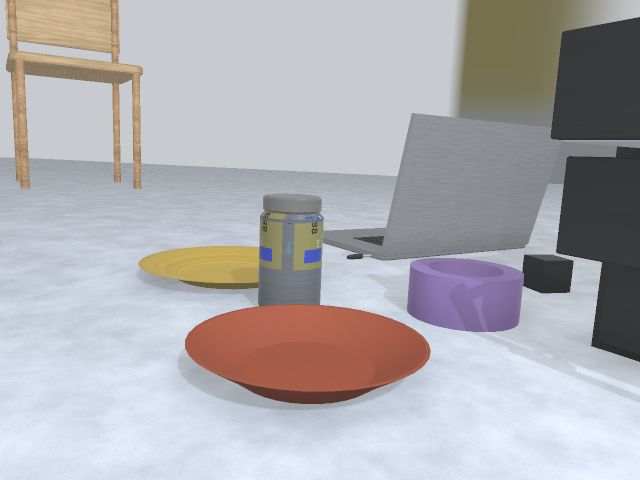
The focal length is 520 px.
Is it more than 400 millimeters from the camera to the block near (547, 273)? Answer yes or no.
Yes.
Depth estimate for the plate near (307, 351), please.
406 millimeters.
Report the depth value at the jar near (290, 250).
488 millimeters.
